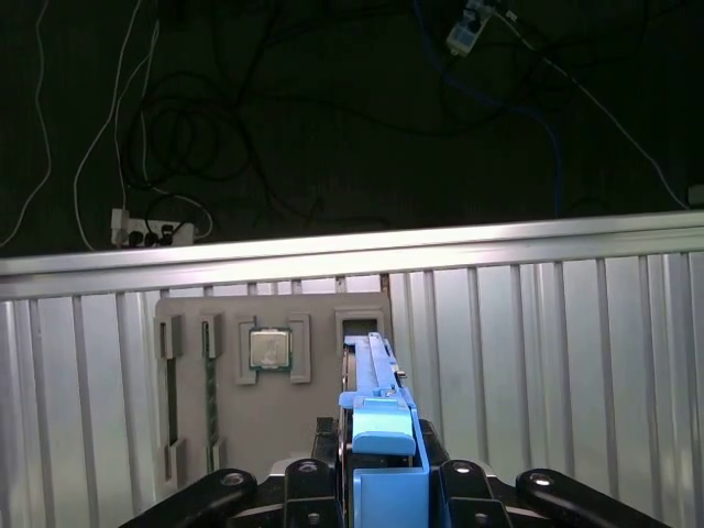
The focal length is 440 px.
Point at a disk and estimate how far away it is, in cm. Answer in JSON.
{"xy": [373, 364], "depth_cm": 18.6}
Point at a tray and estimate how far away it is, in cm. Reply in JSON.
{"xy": [276, 418], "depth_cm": 38.5}
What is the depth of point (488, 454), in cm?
40.0
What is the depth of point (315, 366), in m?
0.385
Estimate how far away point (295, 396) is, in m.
0.385
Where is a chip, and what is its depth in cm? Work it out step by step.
Position in the image: (270, 350)
Opposite edges: (270, 328), (270, 369)
Apparent span = 369 - 328 = 41 px
Physical span ≈ 3.5 cm
Depth = focal length * physical span / apparent span = 440 * 3.5 / 41 = 37.6 cm
